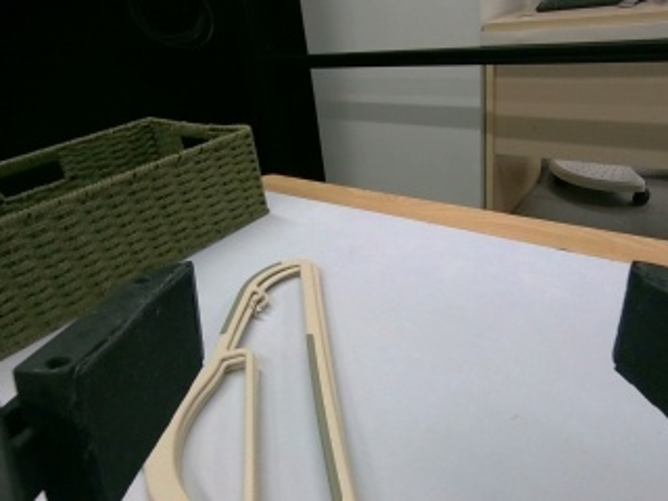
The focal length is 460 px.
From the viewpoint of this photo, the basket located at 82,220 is 0.47 m away.
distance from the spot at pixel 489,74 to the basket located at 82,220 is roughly 1.33 m
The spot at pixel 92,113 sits 1.16 m from the camera.
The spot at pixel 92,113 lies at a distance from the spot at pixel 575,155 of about 1.38 m.
